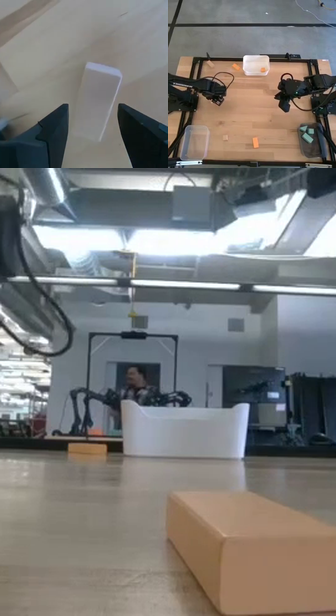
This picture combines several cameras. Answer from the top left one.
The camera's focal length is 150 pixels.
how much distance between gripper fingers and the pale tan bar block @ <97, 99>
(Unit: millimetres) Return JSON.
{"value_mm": 37}
